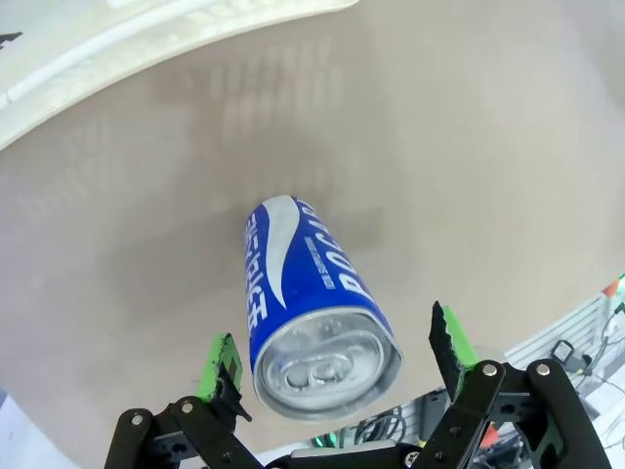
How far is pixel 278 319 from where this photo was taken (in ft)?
0.363

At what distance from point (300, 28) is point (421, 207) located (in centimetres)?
15.1

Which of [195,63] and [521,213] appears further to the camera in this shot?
[521,213]

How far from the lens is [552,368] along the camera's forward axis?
0.300ft

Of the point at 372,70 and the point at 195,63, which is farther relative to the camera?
the point at 372,70

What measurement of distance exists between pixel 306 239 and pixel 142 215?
0.122 meters

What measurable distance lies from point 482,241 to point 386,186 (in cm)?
10.7

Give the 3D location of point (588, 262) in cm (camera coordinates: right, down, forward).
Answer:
(31.9, 1.5, 33.3)

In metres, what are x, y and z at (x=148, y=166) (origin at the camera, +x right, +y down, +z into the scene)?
(-0.106, -0.052, 0.199)

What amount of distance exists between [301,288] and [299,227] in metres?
0.058

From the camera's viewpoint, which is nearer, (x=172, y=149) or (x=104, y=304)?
(x=172, y=149)

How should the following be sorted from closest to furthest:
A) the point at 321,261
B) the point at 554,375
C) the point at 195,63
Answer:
the point at 554,375, the point at 321,261, the point at 195,63

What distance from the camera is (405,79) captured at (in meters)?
0.216

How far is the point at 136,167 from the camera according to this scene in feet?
0.646

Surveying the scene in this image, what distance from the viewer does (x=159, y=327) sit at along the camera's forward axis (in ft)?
0.784

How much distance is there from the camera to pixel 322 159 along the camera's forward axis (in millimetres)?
224

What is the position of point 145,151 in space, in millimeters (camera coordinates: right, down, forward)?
(-107, -61, 195)

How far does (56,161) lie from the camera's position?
18.0 centimetres

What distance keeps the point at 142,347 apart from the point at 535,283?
36.9cm

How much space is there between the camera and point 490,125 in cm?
24.2

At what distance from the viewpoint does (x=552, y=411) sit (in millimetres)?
77

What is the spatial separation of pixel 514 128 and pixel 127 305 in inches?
12.97

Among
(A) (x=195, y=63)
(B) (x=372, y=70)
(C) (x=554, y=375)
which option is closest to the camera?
(C) (x=554, y=375)
